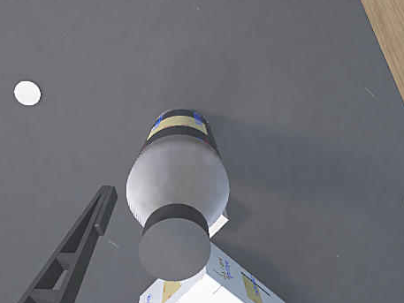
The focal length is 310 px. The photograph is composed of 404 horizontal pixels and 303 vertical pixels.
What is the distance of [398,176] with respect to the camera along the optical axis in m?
0.343

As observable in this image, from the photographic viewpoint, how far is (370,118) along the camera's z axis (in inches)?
12.64

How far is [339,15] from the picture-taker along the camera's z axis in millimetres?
289

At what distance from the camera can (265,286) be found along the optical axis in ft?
1.230

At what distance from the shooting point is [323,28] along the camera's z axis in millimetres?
292

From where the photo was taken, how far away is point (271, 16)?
0.286 meters

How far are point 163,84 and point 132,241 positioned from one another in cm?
17.5

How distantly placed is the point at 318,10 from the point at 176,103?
0.543 feet

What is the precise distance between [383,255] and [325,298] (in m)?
0.087

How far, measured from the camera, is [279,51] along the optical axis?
0.296m

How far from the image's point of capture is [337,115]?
0.318 meters

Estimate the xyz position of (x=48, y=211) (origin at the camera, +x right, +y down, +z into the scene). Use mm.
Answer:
(-159, 61, 334)

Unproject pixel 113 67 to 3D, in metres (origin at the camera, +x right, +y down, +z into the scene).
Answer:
(-0.084, -0.080, 0.294)

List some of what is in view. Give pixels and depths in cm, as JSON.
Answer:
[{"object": "bottle", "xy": [178, 186], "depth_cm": 15.6}, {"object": "coin", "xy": [28, 93], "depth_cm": 29.5}]

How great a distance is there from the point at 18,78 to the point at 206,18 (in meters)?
0.184
